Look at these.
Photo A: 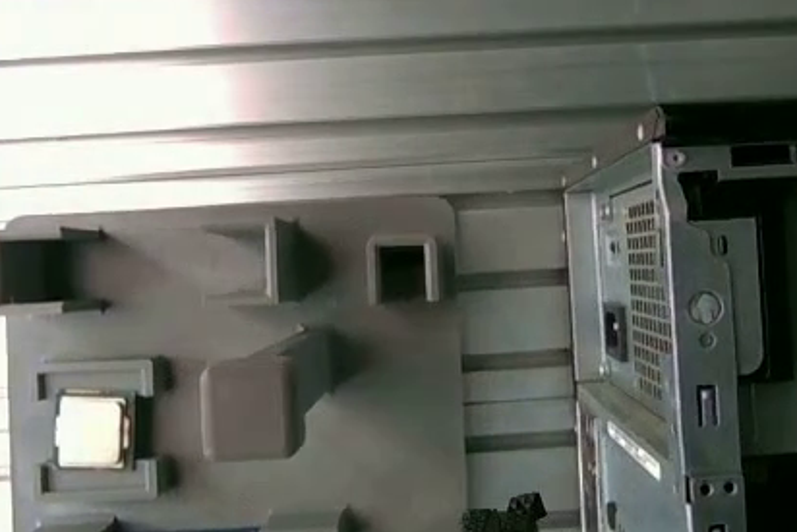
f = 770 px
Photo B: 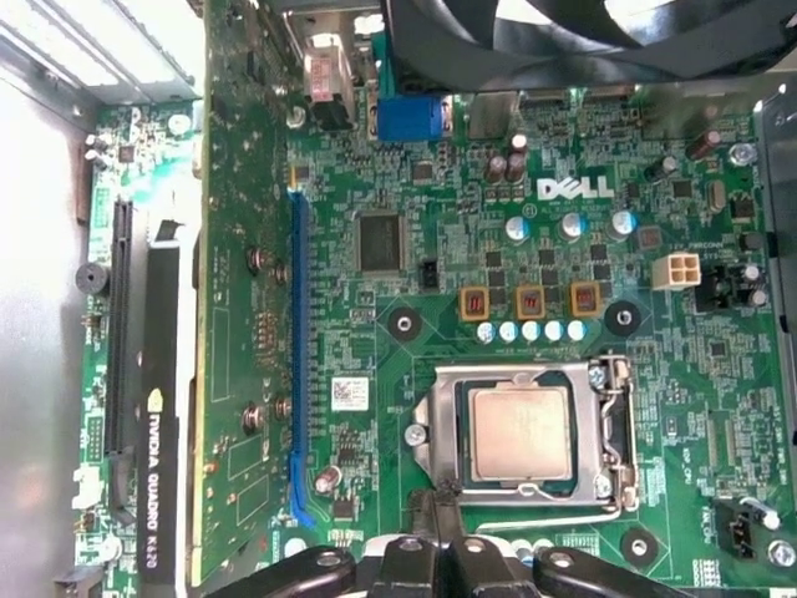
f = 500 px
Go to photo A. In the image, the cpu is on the left.
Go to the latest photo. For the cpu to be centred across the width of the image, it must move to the left.
